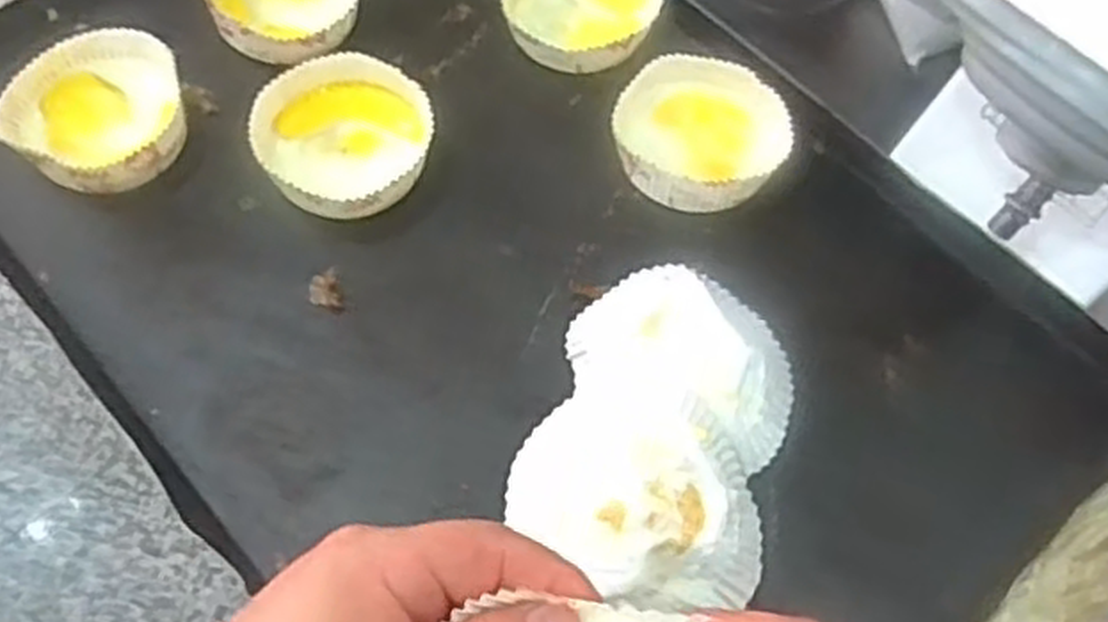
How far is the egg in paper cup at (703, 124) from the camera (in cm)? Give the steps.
Edge pixels: (610, 131), (795, 131)
True span ~ 10.3 cm
Apparent span = 795 - 610 = 185 px
Focal length ~ 990 px
Depth = focal length * true span / apparent span = 990 * 10.3 / 185 = 55.1 cm
